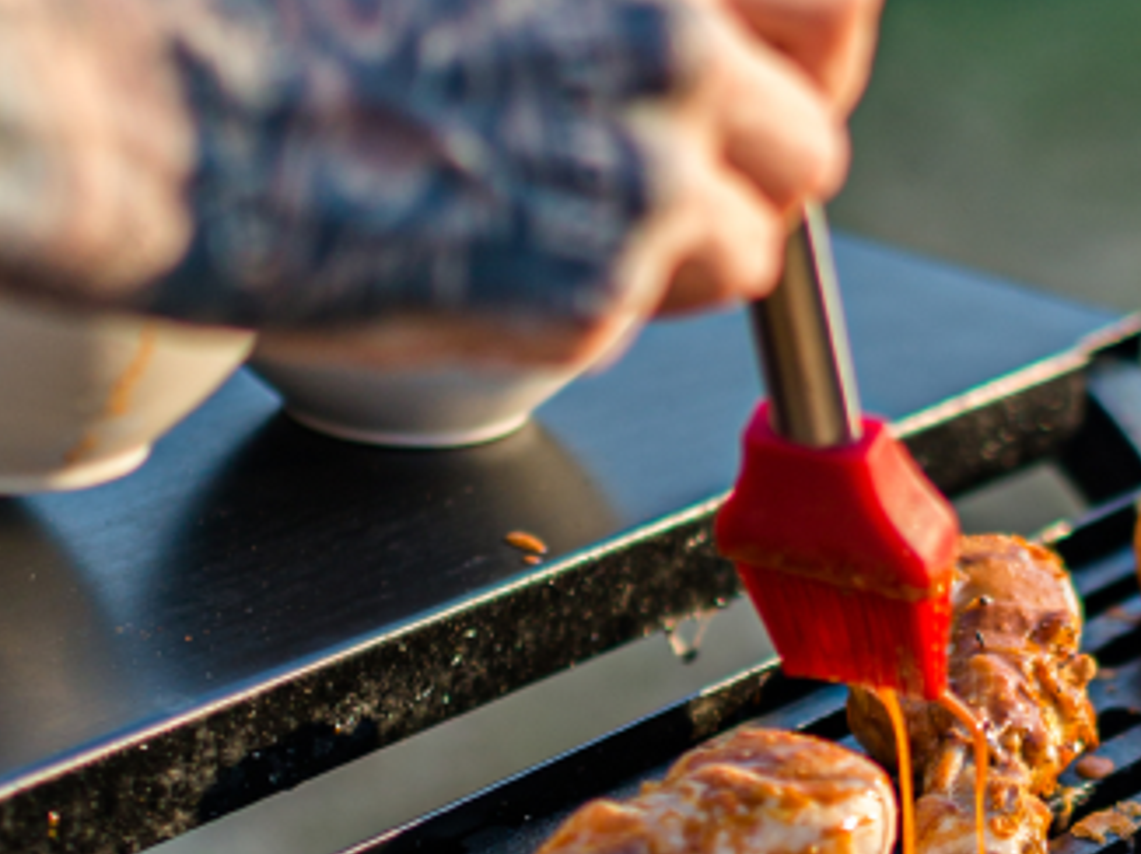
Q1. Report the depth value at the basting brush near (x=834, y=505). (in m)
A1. approx. 0.666 meters

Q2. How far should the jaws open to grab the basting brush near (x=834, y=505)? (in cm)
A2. approx. 4.3 centimeters

